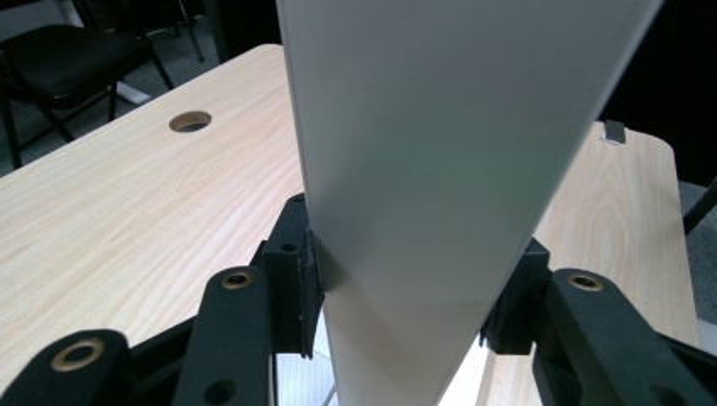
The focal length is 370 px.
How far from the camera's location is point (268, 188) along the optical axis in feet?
1.176

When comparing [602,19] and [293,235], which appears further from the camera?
[293,235]

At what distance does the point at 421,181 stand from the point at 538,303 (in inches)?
1.56

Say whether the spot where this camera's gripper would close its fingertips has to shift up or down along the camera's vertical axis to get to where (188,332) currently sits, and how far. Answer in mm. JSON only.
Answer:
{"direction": "down", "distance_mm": 17}

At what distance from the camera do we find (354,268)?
0.270ft

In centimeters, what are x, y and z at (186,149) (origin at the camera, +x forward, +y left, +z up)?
(40.4, 18.9, 5.9)

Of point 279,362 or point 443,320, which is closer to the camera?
point 443,320

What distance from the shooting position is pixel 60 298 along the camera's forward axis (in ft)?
0.879

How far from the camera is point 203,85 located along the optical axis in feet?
1.688

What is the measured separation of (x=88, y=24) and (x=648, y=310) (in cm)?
223.9

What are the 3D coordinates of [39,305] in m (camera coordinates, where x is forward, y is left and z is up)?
(0.264, 0.231, -0.074)

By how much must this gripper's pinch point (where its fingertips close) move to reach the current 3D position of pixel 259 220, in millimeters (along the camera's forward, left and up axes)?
(214, 98, -8)

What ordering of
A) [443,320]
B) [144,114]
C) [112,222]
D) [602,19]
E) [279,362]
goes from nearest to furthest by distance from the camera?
[602,19]
[443,320]
[279,362]
[112,222]
[144,114]

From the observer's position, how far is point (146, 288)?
0.275 m

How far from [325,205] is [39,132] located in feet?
6.032

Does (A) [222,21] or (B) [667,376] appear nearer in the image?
(B) [667,376]

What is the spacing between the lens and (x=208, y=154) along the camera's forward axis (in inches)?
15.66

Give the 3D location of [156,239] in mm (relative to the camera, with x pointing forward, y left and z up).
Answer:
(311, 172, -30)

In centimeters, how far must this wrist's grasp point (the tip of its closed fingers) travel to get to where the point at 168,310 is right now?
22.0

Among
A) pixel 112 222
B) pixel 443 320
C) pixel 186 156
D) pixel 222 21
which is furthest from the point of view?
pixel 222 21

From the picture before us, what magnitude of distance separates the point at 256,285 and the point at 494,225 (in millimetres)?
45

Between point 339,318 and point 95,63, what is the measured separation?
1271 mm

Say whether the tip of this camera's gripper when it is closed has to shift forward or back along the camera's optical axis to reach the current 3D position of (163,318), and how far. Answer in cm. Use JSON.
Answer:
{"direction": "forward", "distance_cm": 14.4}

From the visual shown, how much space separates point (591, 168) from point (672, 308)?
16.6 cm

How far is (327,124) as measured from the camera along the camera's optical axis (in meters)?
0.061

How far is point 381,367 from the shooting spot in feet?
0.352

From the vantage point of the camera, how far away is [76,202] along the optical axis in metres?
0.342
